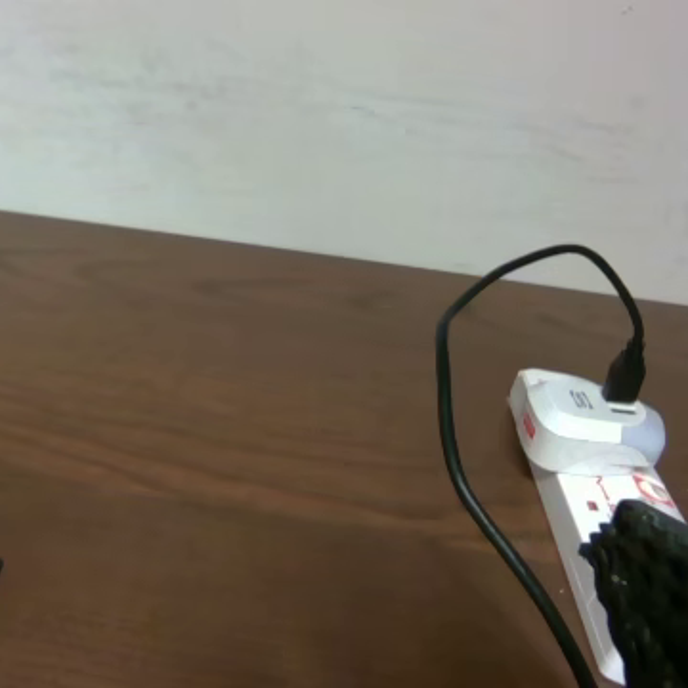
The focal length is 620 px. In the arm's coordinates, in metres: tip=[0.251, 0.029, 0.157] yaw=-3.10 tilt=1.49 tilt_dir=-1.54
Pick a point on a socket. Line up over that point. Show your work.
Socket: pixel (570, 505)
Going straight down, the gripper lands: below the picture
Offset right in the picture ≈ 0.159 m
Offset up in the picture ≈ 0.170 m
Picture right, in the arm's axes = (cos(yaw), sin(yaw)) = (cos(-3.10), sin(-3.10)) = (-0.999, -0.042)
Picture up, in the arm's axes = (-sin(yaw), cos(yaw)) = (0.042, -0.999)
Move = offset right · picture right + offset up · picture up = 0.159 · (-0.999, -0.042) + 0.170 · (0.042, -0.999) = (-0.152, -0.177) m
New position = tip + move = (0.251, 0.029) + (-0.152, -0.177) = (0.099, -0.148) m
Distance to move = √((-0.152)² + (-0.177)²) = 0.233 m
Lined up to begin with (within 0.02 m)? 0.233 ≥ 0.02, so no
